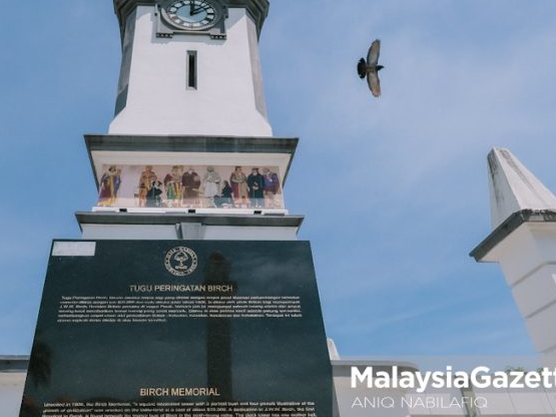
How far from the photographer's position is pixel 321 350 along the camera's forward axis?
5.41 m

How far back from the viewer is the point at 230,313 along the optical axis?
5489 mm

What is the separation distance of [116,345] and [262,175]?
519cm

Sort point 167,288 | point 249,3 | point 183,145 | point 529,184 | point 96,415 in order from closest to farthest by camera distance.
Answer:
1. point 96,415
2. point 167,288
3. point 529,184
4. point 183,145
5. point 249,3

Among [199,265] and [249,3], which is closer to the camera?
[199,265]

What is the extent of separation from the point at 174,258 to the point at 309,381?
2.16m

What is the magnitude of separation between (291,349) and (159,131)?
6503 millimetres

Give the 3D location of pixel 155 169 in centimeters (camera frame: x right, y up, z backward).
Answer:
(-245, 76, -895)

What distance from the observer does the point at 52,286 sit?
17.3 ft

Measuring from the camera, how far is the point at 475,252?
705 centimetres

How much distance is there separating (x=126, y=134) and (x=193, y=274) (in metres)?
4.45

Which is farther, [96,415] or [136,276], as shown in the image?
[136,276]

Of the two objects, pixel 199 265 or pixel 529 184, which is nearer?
pixel 199 265

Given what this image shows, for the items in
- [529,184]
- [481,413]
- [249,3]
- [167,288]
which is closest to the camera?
[167,288]

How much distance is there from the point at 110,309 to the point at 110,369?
729 mm

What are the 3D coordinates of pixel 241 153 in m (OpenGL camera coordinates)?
(-0.79, 1.09, -9.41)

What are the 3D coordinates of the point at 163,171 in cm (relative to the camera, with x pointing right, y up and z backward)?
(-229, 72, -895)

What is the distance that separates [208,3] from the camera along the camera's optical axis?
46.2ft

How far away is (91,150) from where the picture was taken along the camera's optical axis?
878 cm

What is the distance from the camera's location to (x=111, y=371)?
15.7ft

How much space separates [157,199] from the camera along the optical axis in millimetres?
8566

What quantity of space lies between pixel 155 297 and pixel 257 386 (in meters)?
1.57

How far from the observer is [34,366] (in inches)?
183
